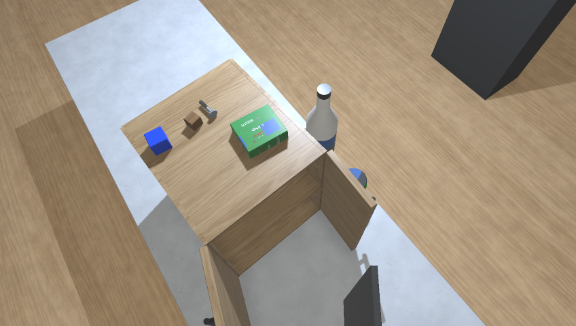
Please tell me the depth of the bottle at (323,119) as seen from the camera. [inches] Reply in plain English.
32.0 in.
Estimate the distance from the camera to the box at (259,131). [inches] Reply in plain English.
Somewhere near 26.2 in.
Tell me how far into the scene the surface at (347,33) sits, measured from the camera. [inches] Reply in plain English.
I'd estimate 81.1 in.
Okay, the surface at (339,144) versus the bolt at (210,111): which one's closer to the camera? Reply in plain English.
Should be the bolt at (210,111).
